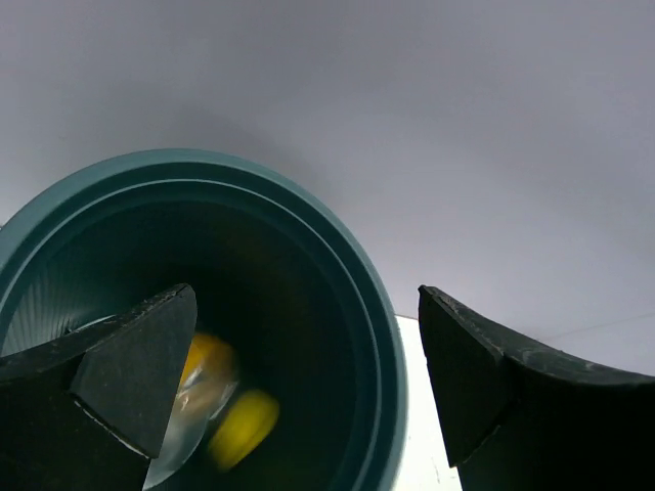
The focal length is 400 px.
- Does the gap between the lens and point (32, 453) exceed 30 mm? Return JSON.
- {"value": true}
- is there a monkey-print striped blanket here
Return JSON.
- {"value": false}
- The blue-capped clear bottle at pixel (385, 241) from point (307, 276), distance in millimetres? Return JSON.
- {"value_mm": null}
- Can you see the bin? Return JSON.
- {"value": true}
- Please report the distance between the lens and point (465, 90). [millimetres] Return JSON.
- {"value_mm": 251}
